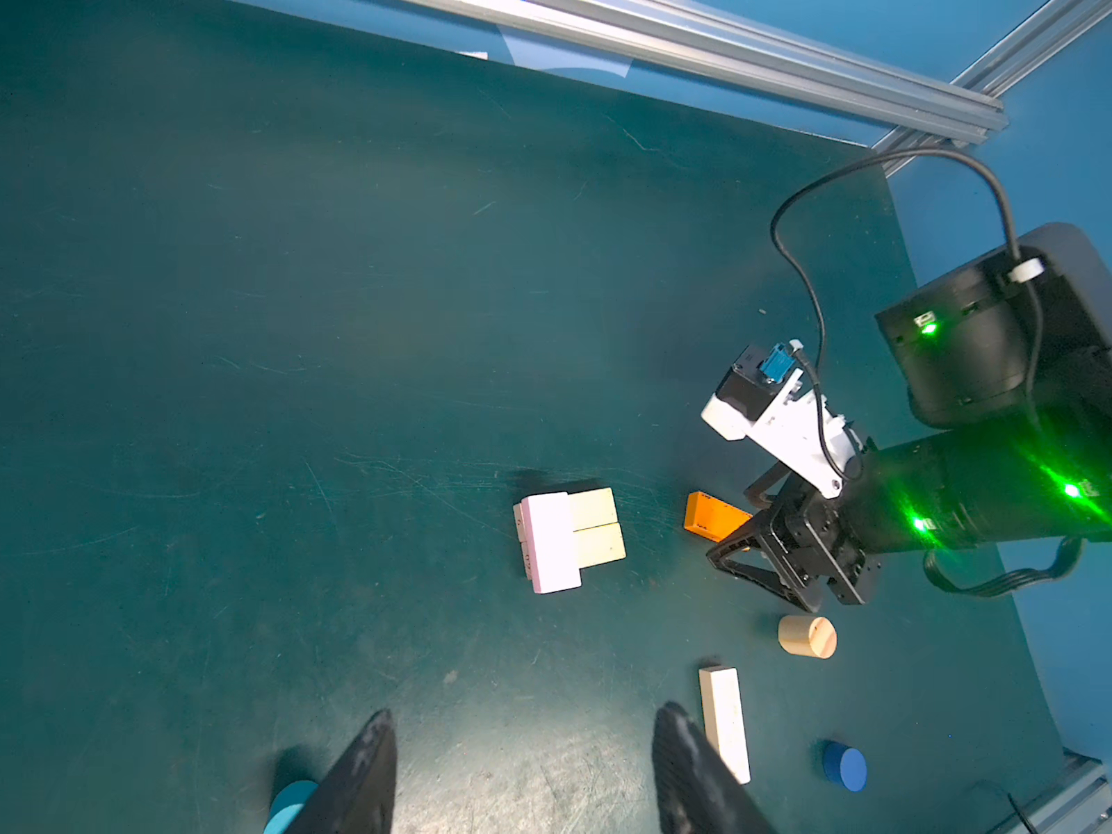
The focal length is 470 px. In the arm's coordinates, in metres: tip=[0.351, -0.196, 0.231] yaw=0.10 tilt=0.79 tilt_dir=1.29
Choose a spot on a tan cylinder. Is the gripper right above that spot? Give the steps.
Tan cylinder: pixel (809, 638)
Spot straight below the gripper: (399, 627)
Gap right in the image: about 0.314 m
Gap up in the image: about -0.016 m
Image right, in the arm's axes = (cos(yaw), sin(yaw)) = (cos(0.10), sin(0.10)) = (0.995, 0.100)
Image up, in the arm's axes = (-sin(yaw), cos(yaw)) = (-0.100, 0.995)
Move = gap right * image right + gap up * image up = 0.314 * (0.995, 0.100) + (-0.016) * (-0.100, 0.995) = (0.314, 0.015) m
New position = tip + move = (0.351, -0.196) + (0.314, 0.015) = (0.665, -0.181) m
Distance to move = sqrt(0.314^2 + 0.015^2) = 0.314 m
Lined up (within 0.02 m)? 0.314 >= 0.02, so no
